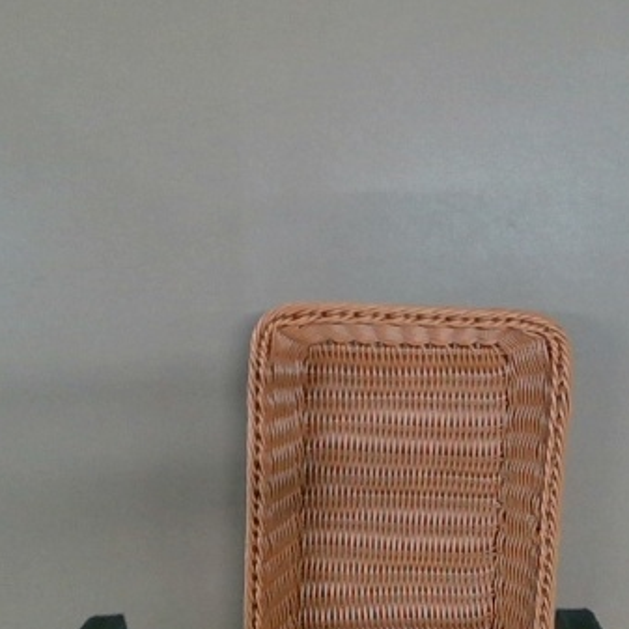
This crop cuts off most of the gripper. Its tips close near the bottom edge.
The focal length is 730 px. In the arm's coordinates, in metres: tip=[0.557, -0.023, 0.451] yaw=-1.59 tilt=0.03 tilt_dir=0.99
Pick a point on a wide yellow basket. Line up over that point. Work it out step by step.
Wide yellow basket: pixel (409, 428)
Going straight down, the gripper lands at: (386, 379)
Error right in the image ≈ 0.019 m
Error up in the image ≈ -0.042 m
Image right, in the arm's axes = (cos(yaw), sin(yaw)) = (cos(-1.59), sin(-1.59)) = (-0.019, -1.000)
Image up, in the arm's axes = (-sin(yaw), cos(yaw)) = (1.000, -0.019)
Move = error right * image right + error up * image up = 0.019 * (-0.019, -1.000) + (-0.042) * (1.000, -0.019) = (-0.042, -0.018) m
Goal = tip + move = (0.557, -0.023) + (-0.042, -0.018) = (0.515, -0.041) m
Length of the move = sqrt((-0.042)^2 + (-0.018)^2) = 0.046 m
Already lined up (within 0.02 m)? 0.046 >= 0.02, so no
